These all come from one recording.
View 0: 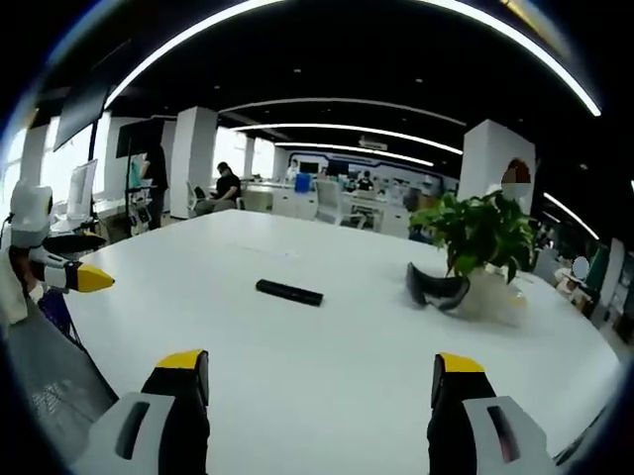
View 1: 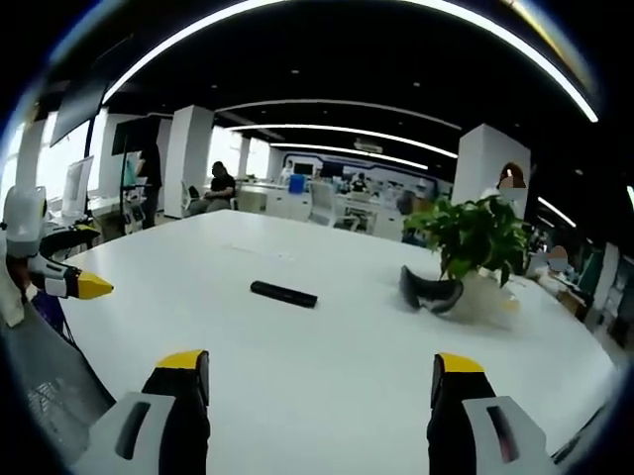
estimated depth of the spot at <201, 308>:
344 mm
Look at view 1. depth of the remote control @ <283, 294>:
431 mm
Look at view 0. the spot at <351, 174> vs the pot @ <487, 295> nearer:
the pot @ <487, 295>
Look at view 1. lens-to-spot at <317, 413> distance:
197 mm
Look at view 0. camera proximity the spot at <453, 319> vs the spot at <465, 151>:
the spot at <453, 319>
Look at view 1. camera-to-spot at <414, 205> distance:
2897 mm
